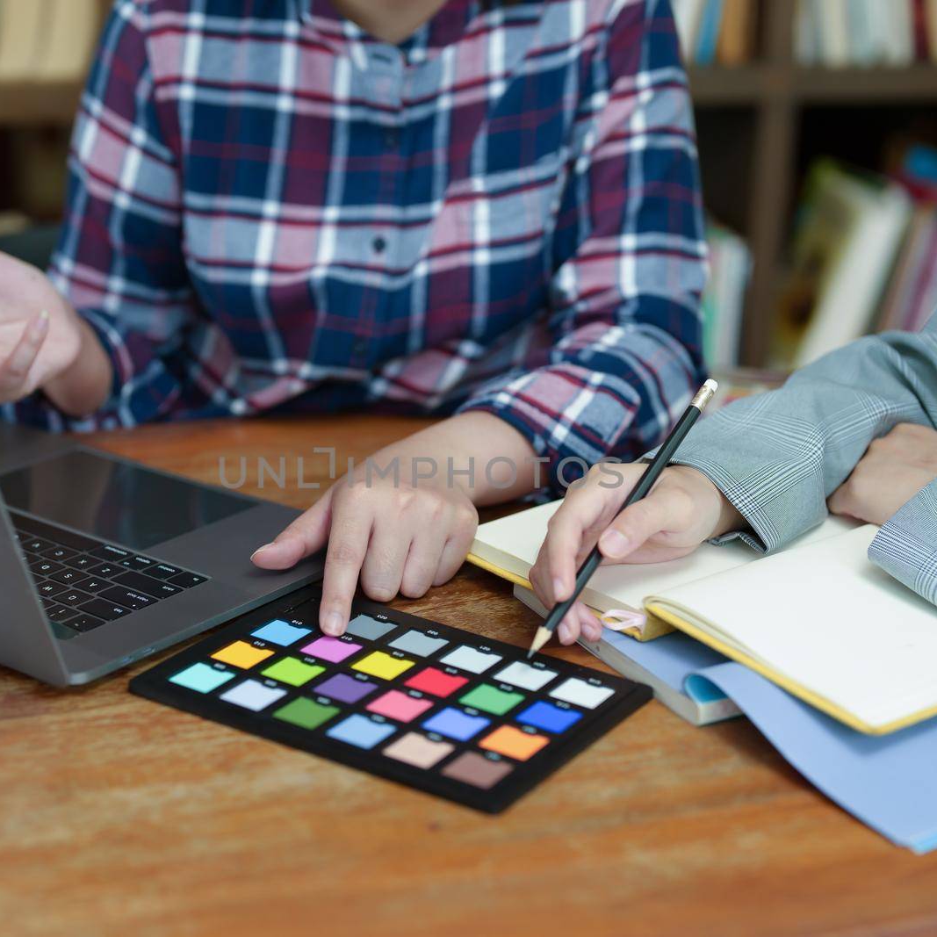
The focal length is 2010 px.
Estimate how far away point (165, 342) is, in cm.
158.3
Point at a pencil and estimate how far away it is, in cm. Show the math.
Position in the image: (632, 499)
Edges: (528, 659), (713, 381)
Span in pixels = sqrt((713 - 528)^2 + (659 - 381)^2) = 334 px
True span: about 18.2 cm
Distance = focal length * true span / span in pixels = 2010 * 18.2 / 334 = 109.5 cm
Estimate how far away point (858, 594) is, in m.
1.04
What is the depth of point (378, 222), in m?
1.49
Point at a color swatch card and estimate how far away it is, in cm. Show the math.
Position in the image: (396, 698)
Edges: (130, 681), (611, 728)
Span in pixels = sqrt((611 - 130)^2 + (728 - 681)^2) = 483 px
True span: about 23.8 cm
Distance = focal length * true span / span in pixels = 2010 * 23.8 / 483 = 99.0 cm
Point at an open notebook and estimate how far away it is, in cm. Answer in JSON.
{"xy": [794, 618], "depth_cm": 100.5}
